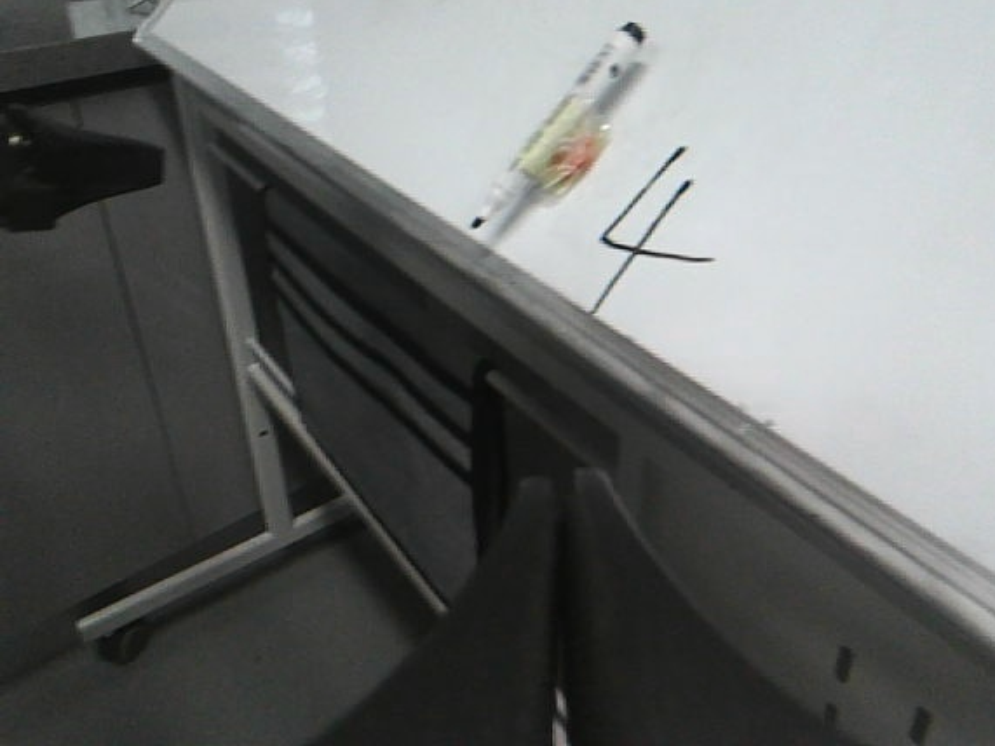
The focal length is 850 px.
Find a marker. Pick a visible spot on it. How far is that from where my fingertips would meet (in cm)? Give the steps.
Where the fingertips would meet: pixel (569, 541), depth ≈ 11.7 cm
Marker: pixel (614, 58), depth ≈ 43.1 cm
Forward = object depth − fingertip depth = 43.1 − 11.7 = 31.4 cm
Right of the fingertips ≈ 2.4 cm
Down from the fingertips ≈ -15.9 cm
Total distance = √(forward² + right² + down²) = √(31.4² + 2.4² + (-15.9)²) = 35.3 cm
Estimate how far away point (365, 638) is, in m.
1.323
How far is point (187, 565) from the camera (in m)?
1.330
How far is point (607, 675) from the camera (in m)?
0.070
